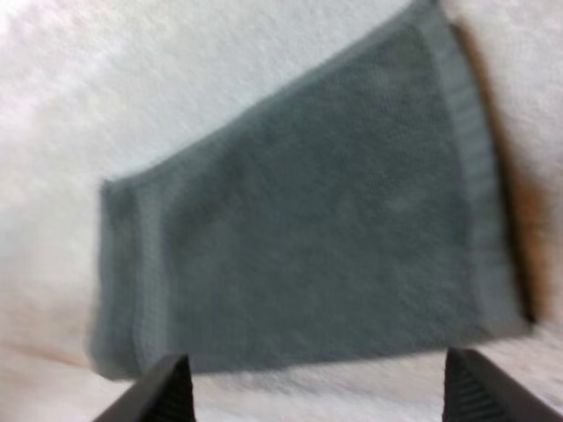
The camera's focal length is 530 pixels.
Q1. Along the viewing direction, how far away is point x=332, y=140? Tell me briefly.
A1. From where the picture was taken, point x=332, y=140 is about 27.1 centimetres away.

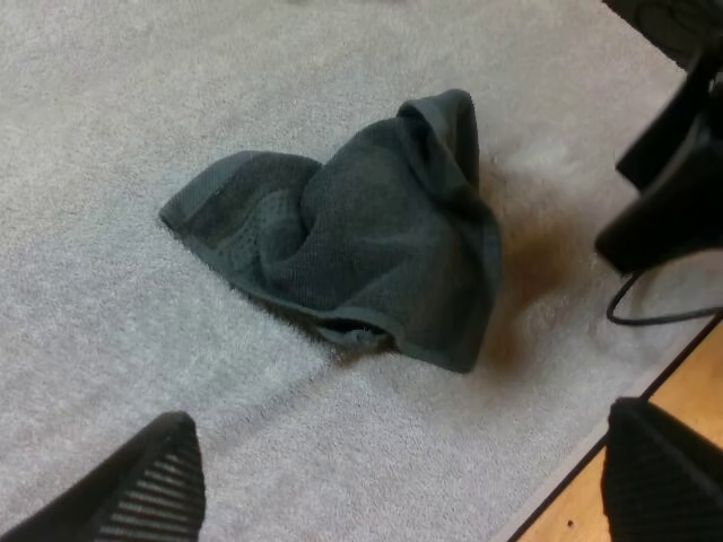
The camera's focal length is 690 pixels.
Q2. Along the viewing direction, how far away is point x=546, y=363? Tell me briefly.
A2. From where the picture was taken, point x=546, y=363 is about 46.0 centimetres away.

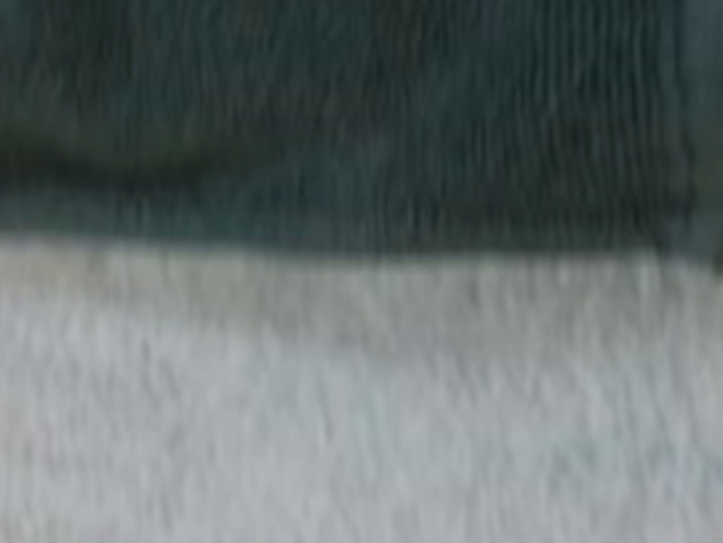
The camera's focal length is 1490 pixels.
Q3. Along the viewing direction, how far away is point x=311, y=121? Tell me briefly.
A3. From where the picture was taken, point x=311, y=121 is about 27.2 centimetres away.

